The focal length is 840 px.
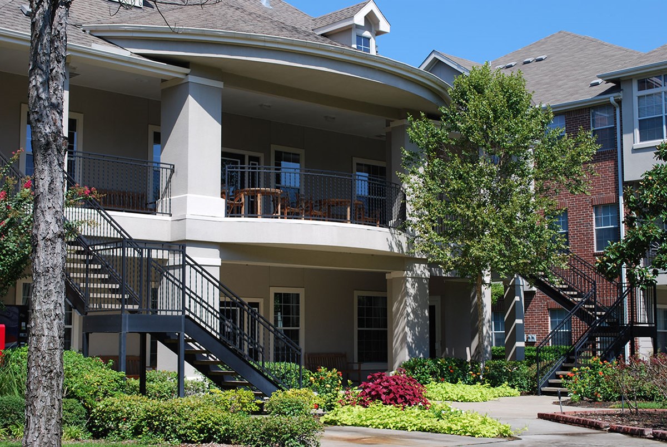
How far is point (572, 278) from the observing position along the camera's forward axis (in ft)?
83.4

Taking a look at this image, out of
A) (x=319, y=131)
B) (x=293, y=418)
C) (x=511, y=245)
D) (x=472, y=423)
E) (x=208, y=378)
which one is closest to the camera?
(x=293, y=418)

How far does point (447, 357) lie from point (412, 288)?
605cm

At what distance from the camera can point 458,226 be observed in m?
20.5

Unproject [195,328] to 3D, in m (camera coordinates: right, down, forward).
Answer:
(-2.40, 1.83, 14.72)

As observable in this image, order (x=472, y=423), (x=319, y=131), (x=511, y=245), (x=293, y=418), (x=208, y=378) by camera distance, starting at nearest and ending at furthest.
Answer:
(x=293, y=418) < (x=472, y=423) < (x=208, y=378) < (x=511, y=245) < (x=319, y=131)

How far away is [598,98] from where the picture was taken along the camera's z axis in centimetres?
2969

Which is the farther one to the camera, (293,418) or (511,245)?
(511,245)

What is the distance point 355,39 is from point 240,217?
6.64 m

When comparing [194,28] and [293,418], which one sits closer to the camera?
[293,418]

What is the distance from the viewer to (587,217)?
30.5 m

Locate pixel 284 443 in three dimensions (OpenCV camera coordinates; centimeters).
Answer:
(-62, 278, 1066)

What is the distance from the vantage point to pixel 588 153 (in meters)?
21.1

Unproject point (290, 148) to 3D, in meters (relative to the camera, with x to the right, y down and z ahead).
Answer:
(-1.20, -2.10, 23.75)

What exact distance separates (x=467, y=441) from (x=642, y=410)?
204 inches

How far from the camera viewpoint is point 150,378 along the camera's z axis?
1619 cm

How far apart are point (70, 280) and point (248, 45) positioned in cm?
662

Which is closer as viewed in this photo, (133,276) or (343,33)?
(133,276)

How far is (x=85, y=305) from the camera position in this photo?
46.5 ft

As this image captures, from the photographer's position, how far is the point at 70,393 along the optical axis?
12.1 metres

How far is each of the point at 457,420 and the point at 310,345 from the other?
434 inches

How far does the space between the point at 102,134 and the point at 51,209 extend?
11.9 meters

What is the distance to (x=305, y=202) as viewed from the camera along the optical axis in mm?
21250
